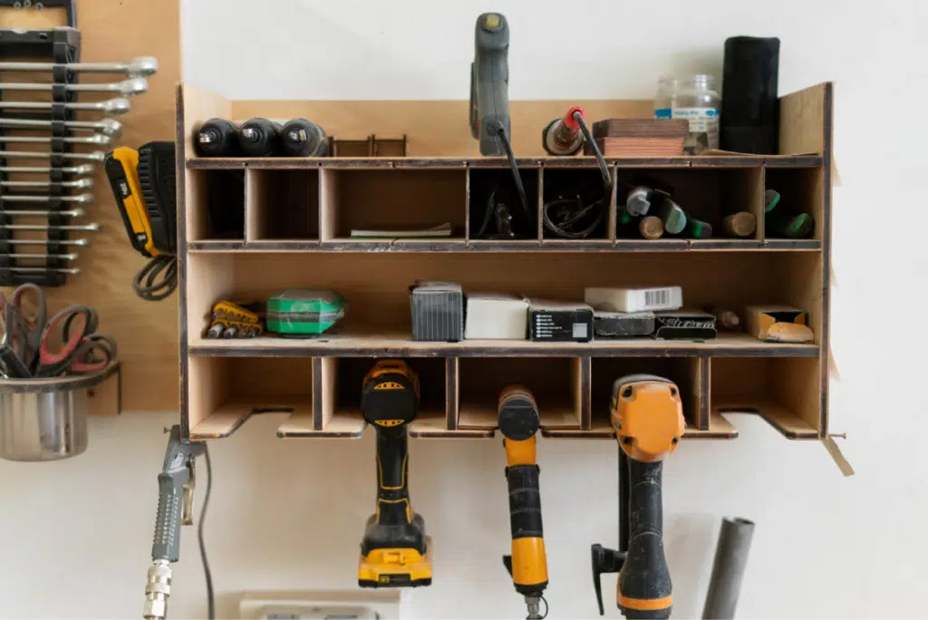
Query: Looking at this photo, what's the depth of the yellow and black cordless drill at (394,511)? I need it in cm. Format: JSON
Result: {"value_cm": 110.8}
Query: From this vantage point, how far off is the wall-mounted wooden tool organizer at (539,265)? I need it in cm. Format: JSON
Result: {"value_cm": 119.2}
Query: Estimate the camera's range to the spot at (380,311). I need it in cm. Format: JSON
Result: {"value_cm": 119.7}
